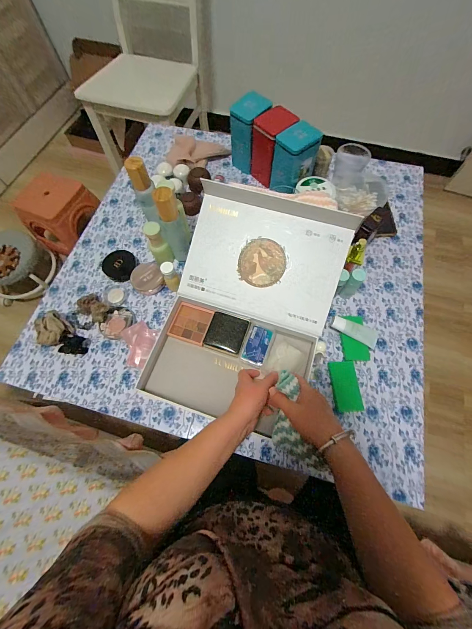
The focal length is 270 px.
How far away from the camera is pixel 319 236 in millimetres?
478

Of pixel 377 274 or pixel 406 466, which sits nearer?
pixel 406 466

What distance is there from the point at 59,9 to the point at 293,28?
1.288 meters

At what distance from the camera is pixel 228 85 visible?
5.436 ft

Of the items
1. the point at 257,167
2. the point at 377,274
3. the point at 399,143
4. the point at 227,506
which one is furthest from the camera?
the point at 399,143

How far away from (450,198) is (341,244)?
1.603m

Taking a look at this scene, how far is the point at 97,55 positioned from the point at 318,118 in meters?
1.401

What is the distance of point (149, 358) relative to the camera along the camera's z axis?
1.579 ft

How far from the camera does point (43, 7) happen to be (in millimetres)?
1372

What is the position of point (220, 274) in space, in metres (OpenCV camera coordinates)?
(-0.030, -0.076, 0.509)

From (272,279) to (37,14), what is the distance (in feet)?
6.659

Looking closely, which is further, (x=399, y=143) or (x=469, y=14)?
(x=399, y=143)

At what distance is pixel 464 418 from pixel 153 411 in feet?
3.857

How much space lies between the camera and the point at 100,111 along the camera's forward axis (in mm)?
1187

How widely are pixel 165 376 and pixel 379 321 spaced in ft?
1.443

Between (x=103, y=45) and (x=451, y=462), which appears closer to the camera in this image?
(x=451, y=462)

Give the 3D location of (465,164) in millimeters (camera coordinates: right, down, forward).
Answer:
(1222, -802, 1419)

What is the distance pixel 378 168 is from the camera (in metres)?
0.719

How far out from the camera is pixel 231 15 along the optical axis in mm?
1451

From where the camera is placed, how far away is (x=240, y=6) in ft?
4.745

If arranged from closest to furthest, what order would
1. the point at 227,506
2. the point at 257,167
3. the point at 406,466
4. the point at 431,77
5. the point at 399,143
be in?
the point at 227,506 → the point at 406,466 → the point at 257,167 → the point at 431,77 → the point at 399,143

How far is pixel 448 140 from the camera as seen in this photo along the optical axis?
1.439 meters

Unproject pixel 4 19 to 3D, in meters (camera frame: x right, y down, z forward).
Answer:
(-1.105, -1.410, 1.271)
